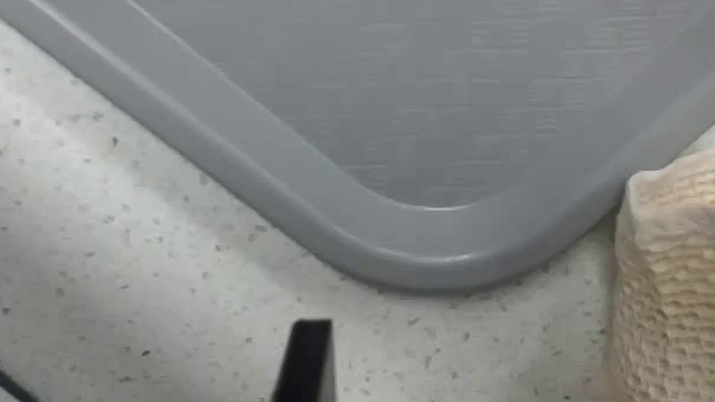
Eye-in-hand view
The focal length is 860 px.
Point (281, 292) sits 28.3 cm from the camera.
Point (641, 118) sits 23.1 cm from the camera.
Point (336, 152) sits 25.6 cm from the camera.
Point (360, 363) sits 29.4 cm from the camera.
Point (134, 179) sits 26.9 cm from the camera.
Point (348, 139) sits 25.3 cm from the camera.
